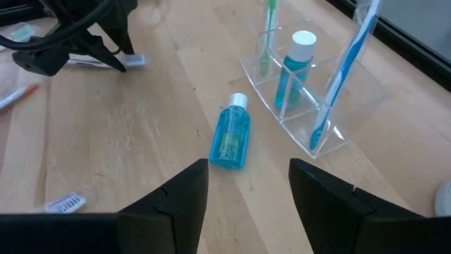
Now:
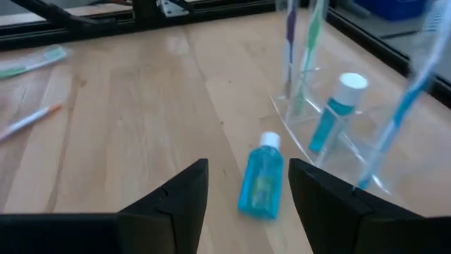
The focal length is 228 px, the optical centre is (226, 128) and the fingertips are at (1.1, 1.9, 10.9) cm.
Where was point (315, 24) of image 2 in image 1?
out of view
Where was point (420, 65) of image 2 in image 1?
[362, 17]
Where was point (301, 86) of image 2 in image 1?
[266, 47]
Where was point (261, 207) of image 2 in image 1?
[229, 159]
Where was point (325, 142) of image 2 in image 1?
[284, 97]
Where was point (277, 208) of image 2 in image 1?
[244, 159]
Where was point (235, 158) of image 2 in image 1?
[207, 119]
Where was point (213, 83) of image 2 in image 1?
[186, 51]
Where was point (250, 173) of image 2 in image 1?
[220, 130]
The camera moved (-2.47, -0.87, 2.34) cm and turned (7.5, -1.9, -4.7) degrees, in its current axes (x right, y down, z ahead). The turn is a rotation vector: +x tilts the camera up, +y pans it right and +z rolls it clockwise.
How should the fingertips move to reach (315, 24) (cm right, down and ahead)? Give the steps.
Same point in image 1: out of view, so can't triangulate
Estimated depth ≈ 25.9 cm
Right of the camera = (x - centre x) * depth / focal length = (315 - 226) * 25.9 / 228 = 10.1 cm
Down from the camera = (y - centre y) * depth / focal length = (24 - 128) * 25.9 / 228 = -11.8 cm
Offset = (right, down, depth) - fingertips = (10.1, -11.8, 25.9) - (1.1, 1.9, 10.9) = (9.0, -13.7, 15.0) cm
Between the fingers? no
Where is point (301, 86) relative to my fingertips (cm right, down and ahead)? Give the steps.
Same point in image 1: (266, 47)
Lens distortion: small
Without the rotation = (266, 47) rotated by (-7.5, 1.9, 4.7) degrees = (277, 83)
Parallax in x = 277 - 301 = -24 px
Pixels from centre = 277 - 226 = 51 px
Depth = (focal length * move right - pixels from centre * move ahead) / parallax = (228 * (-2.47) - 51 * 2.34) / (-24) = (-563.16 - 119.34) / (-24) = -682.5 / (-24) = 28.4 cm
Right of the camera = (x - centre x) * depth / focal length = (301 - 226) * 28.4 / 228 = 9.3 cm
Down from the camera = (y - centre y) * depth / focal length = (86 - 128) * 28.4 / 228 = -5.2 cm
Offset = (right, down, depth) - fingertips = (9.3, -5.2, 28.4) - (1.1, 1.9, 10.9) = (8.2, -7.1, 17.5) cm
Between the fingers? no
